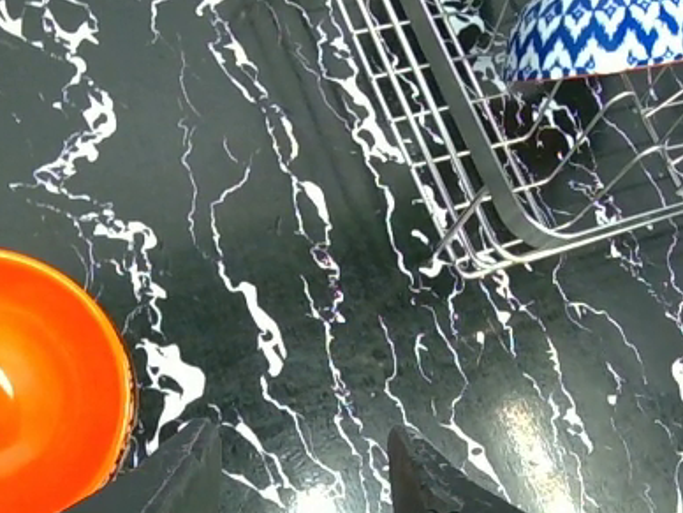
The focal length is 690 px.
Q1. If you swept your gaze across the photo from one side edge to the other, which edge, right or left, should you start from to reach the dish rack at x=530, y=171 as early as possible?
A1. right

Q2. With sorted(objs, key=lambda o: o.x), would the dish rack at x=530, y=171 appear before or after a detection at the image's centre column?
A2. after

